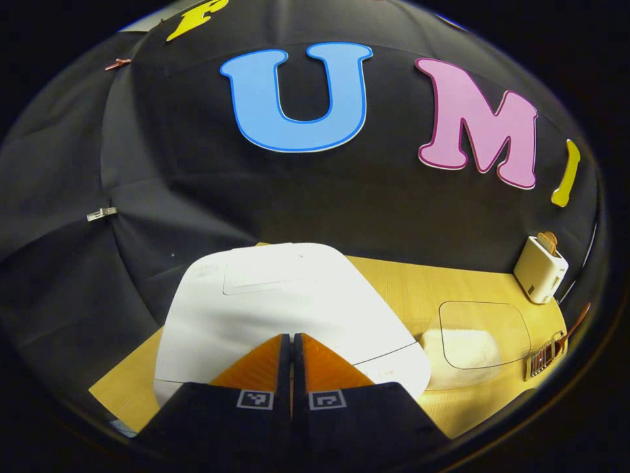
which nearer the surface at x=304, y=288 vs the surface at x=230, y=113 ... the surface at x=304, y=288
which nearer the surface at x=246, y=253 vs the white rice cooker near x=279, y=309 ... the white rice cooker near x=279, y=309
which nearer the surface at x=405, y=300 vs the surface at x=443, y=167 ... the surface at x=443, y=167
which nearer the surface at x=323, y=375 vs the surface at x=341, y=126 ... the surface at x=323, y=375
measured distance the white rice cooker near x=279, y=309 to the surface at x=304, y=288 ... 0.040 m
